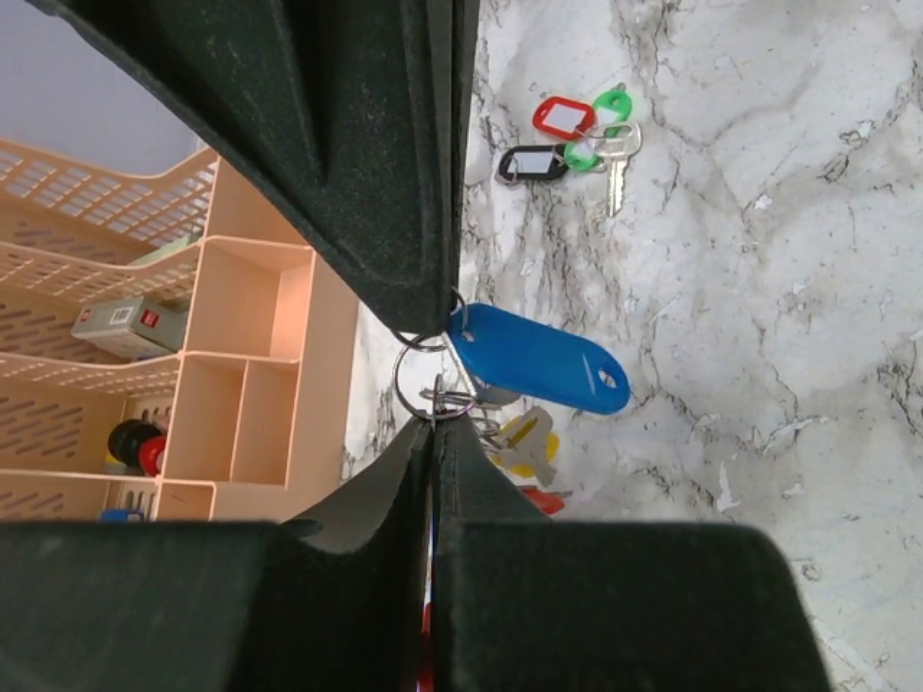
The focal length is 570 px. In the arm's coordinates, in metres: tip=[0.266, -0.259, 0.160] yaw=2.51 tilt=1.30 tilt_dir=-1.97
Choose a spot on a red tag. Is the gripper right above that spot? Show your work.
Red tag: at (566, 118)
Where the gripper would land: (648, 476)
Error right in the image ≈ -0.019 m
Error up in the image ≈ 0.203 m
Image right, in the arm's axes = (cos(yaw), sin(yaw)) = (cos(2.51), sin(2.51)) = (-0.807, 0.590)
Image up, in the arm's axes = (-sin(yaw), cos(yaw)) = (-0.590, -0.807)
Move = error right × image right + error up × image up = -0.019 × (-0.807, 0.590) + 0.203 × (-0.590, -0.807) = (-0.104, -0.175) m
New position = tip + move = (0.266, -0.259) + (-0.104, -0.175) = (0.162, -0.434) m
Distance to move = √((-0.104)² + (-0.175)²) = 0.204 m
Lined up (within 0.02 m)? 0.204 ≥ 0.02, so no
